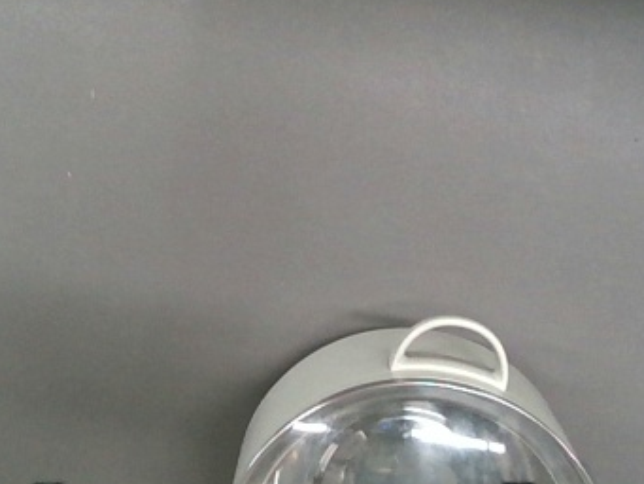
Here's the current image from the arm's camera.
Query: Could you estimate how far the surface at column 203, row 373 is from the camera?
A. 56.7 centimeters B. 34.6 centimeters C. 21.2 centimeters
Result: A
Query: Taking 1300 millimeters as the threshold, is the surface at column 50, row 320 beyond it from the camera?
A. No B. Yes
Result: A
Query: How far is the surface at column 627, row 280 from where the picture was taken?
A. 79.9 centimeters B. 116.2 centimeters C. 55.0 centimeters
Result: C
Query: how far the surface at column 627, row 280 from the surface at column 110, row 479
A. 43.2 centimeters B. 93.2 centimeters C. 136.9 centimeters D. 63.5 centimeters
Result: A
